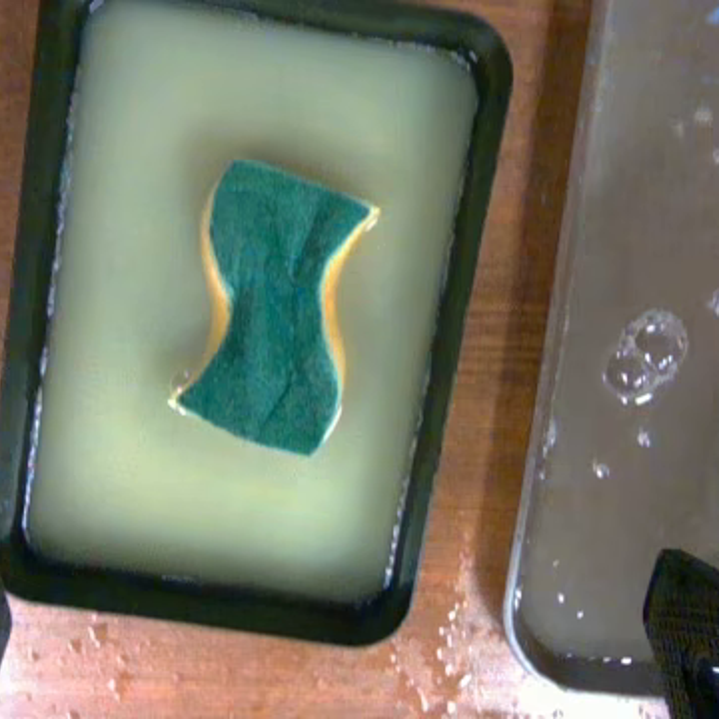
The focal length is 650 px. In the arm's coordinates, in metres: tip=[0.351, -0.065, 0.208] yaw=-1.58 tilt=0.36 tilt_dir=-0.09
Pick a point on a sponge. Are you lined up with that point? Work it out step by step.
Sponge: at (282, 226)
Where the gripper would land: (316, 395)
Gap right in the image ≈ -0.016 m
Gap up in the image ≈ 0.073 m
Image right, in the arm's axes = (cos(yaw), sin(yaw)) = (cos(-1.58), sin(-1.58)) = (-0.009, -1.000)
Image up, in the arm's axes = (-sin(yaw), cos(yaw)) = (1.000, -0.009)
Move = gap right · image right + gap up · image up = -0.016 · (-0.009, -1.000) + 0.073 · (1.000, -0.009) = (0.073, 0.015) m
Goal = tip + move = (0.351, -0.065) + (0.073, 0.015) = (0.424, -0.050) m
Distance to move = √(0.073² + 0.015²) = 0.075 m
Lined up (within 0.02 m)? 0.075 ≥ 0.02, so no
